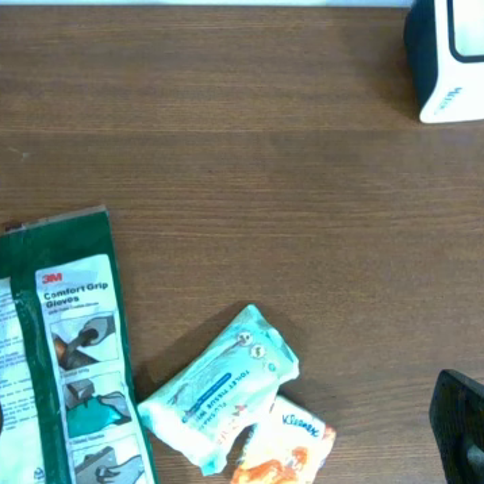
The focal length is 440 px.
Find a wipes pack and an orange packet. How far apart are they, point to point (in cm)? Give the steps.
Wipes pack: at (215, 398), depth ≈ 31.9 cm
Orange packet: at (291, 440), depth ≈ 32.6 cm
Offset across the image ≈ 6.6 cm
Depth offset = 32.6 - 31.9 = 0.7 cm
Distance = √(offset across the image² + depth offset²) = √(6.6² + 0.7²) = 6.6 cm
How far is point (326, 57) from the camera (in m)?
0.45
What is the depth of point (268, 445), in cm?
32.8
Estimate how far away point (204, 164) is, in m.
0.41
